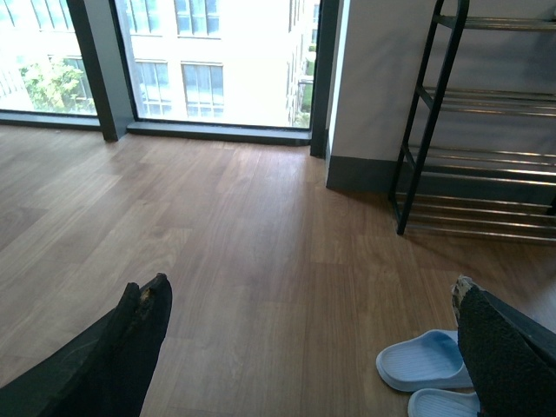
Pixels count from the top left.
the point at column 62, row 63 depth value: 159.6 cm
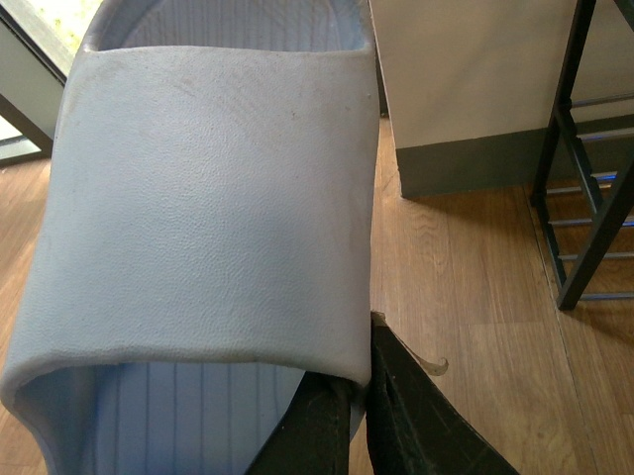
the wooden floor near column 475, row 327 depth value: 59.5 cm
